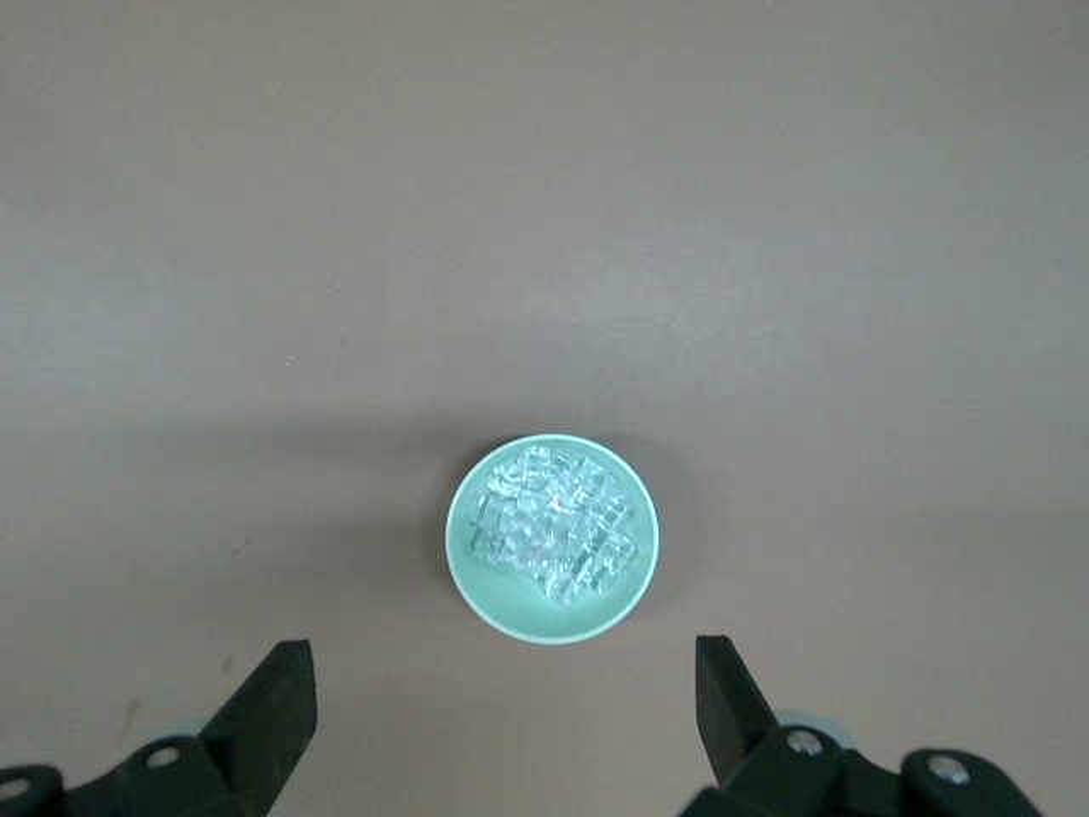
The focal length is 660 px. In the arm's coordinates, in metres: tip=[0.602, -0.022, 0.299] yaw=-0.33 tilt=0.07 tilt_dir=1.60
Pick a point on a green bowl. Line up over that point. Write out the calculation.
Green bowl: pixel (501, 594)
Spot straight below the gripper: (539, 480)
Gap right in the picture ≈ -0.027 m
Gap up in the picture ≈ -0.076 m
Picture right, in the arm's axes = (cos(yaw), sin(yaw)) = (cos(-0.33), sin(-0.33)) = (0.946, -0.324)
Picture up, in the arm's axes = (-sin(yaw), cos(yaw)) = (0.324, 0.946)
Move = gap right × picture right + gap up × picture up = -0.027 × (0.946, -0.324) + (-0.076) × (0.324, 0.946) = (-0.050, -0.063) m
New position = tip + move = (0.602, -0.022) + (-0.050, -0.063) = (0.552, -0.085) m
Length of the move = √((-0.050)² + (-0.063)²) = 0.080 m
Already lined up (within 0.02 m)? 0.080 ≥ 0.02, so no
